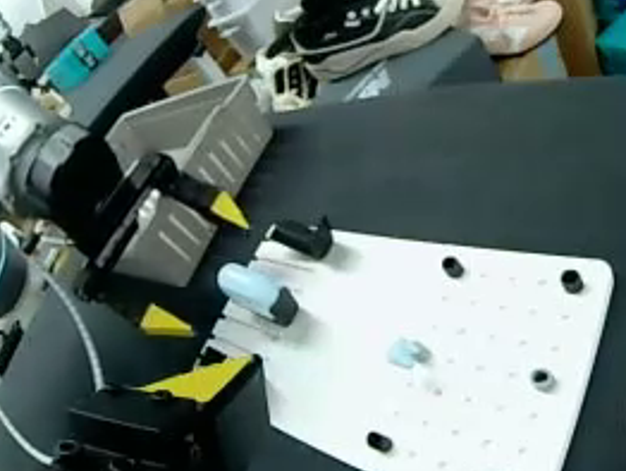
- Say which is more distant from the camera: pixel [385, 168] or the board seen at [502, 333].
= pixel [385, 168]
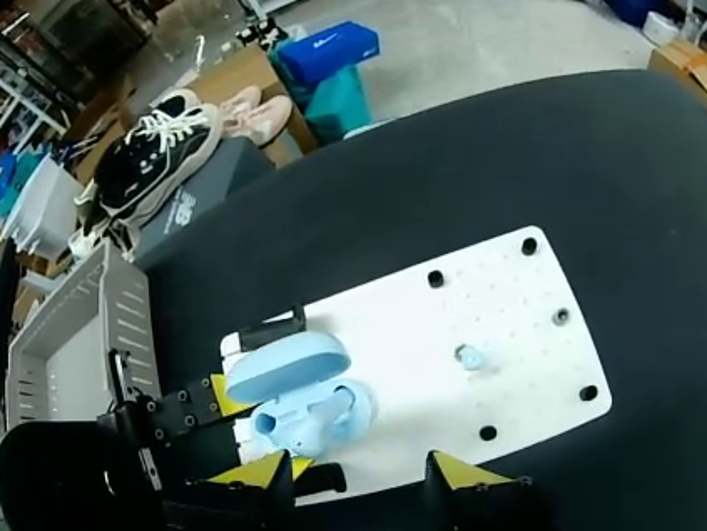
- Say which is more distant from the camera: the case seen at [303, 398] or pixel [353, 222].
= pixel [353, 222]
